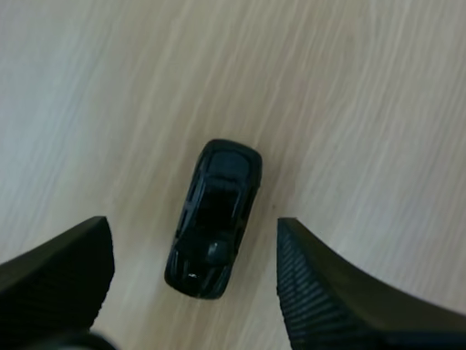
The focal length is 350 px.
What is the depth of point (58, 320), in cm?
8.9
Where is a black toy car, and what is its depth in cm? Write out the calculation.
Position in the image: (215, 217)
Edge pixels: (188, 295), (238, 143)
Size in pixels = √((238 - 188)² + (295 - 143)²) = 160 px
True size ≈ 6.7 cm
Depth = focal length · true size / size in pixels = 350 · 6.7 / 160 = 14.7 cm
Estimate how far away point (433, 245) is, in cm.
16.4
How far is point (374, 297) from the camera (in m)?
0.068
